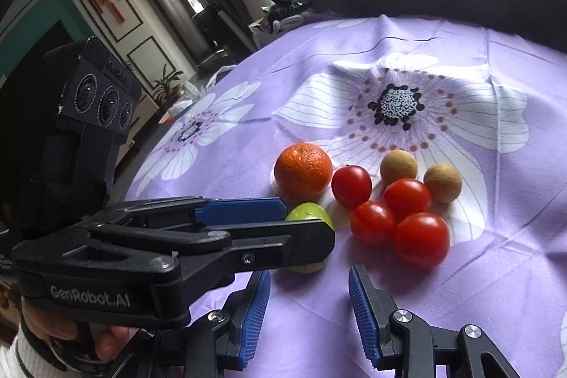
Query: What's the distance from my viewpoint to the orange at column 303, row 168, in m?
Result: Estimated at 0.160 m.
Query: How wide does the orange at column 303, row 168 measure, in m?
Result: The orange at column 303, row 168: about 0.041 m.
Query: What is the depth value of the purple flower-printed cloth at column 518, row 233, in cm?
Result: I'd estimate 10.6 cm.
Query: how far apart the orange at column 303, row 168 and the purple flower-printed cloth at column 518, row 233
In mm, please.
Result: Roughly 147 mm in a straight line.
